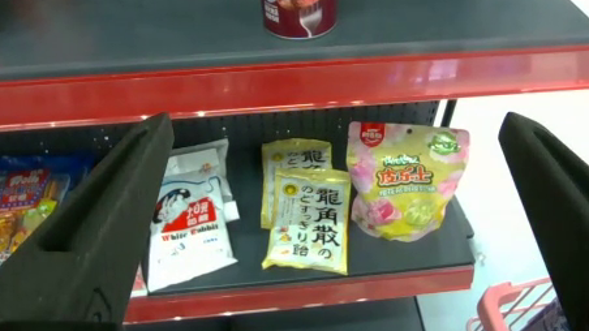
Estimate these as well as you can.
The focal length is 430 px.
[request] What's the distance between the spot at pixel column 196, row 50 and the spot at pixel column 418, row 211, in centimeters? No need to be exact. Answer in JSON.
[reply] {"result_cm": 45}
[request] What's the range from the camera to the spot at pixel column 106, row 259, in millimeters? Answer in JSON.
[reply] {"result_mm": 87}
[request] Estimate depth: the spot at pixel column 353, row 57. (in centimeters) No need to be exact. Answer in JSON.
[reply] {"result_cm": 36}
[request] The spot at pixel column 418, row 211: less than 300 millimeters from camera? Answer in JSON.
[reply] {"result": false}
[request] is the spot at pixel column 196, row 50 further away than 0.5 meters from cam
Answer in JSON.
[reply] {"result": false}
